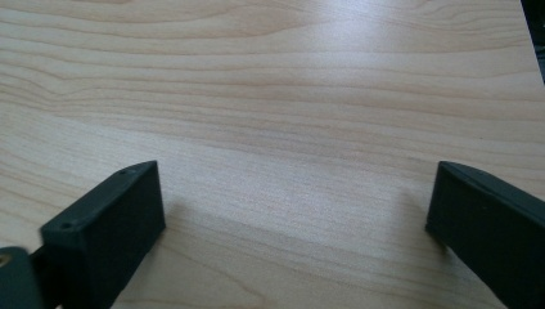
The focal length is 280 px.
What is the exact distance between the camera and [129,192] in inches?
2.62

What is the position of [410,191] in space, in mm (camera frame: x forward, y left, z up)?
(102, -51, -13)

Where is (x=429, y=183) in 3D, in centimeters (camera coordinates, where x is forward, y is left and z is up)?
(10.3, -5.9, -1.1)

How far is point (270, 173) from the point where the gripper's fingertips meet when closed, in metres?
0.012

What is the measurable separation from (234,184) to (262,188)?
0.011 meters

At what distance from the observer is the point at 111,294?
62 millimetres

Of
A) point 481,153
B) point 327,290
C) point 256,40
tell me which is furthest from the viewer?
point 256,40

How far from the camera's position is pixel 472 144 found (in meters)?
0.109

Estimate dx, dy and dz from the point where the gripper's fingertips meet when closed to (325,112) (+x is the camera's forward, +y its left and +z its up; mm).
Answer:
(4, -14, 24)

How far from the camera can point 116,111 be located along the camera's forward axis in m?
0.117

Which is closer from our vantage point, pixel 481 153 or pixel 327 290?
pixel 327 290

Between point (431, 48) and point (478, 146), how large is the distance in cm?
5.3

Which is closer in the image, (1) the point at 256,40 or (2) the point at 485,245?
(2) the point at 485,245

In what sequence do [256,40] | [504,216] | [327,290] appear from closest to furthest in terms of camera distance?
1. [504,216]
2. [327,290]
3. [256,40]

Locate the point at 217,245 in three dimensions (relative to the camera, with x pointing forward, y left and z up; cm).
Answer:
(9.4, 1.8, -3.0)

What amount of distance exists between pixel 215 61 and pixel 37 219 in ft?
0.303

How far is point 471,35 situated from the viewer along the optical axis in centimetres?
13.8

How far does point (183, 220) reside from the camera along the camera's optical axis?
97 mm

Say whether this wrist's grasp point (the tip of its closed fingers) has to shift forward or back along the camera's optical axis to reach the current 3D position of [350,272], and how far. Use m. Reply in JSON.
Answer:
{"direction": "back", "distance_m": 0.023}

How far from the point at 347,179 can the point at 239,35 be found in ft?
0.287

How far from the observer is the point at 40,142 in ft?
0.365

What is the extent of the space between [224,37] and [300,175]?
3.14 inches

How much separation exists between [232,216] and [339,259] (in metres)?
0.039

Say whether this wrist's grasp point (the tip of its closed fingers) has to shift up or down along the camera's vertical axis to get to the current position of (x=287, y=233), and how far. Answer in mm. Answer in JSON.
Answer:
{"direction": "down", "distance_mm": 20}

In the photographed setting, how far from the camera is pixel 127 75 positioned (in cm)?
12.6

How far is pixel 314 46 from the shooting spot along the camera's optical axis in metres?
0.134

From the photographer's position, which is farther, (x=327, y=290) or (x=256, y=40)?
(x=256, y=40)
